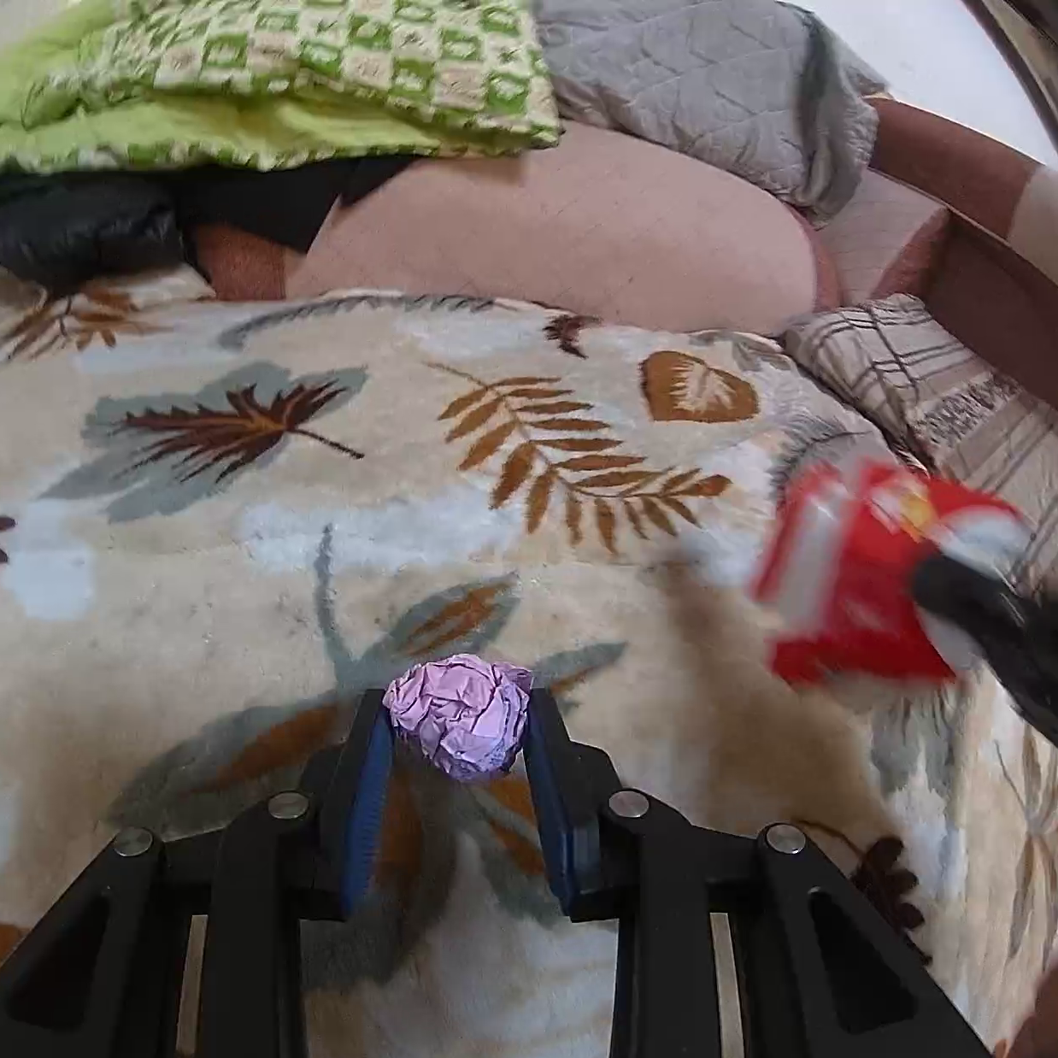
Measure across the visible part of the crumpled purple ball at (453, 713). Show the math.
Real size ≈ 2.7 cm
Opposite edges: (442, 771), (466, 654)
Size in pixels = √((466 - 442)² + (771 - 654)²) = 119 px
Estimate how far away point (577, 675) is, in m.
0.170
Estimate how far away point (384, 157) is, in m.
0.335
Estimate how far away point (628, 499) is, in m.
0.238
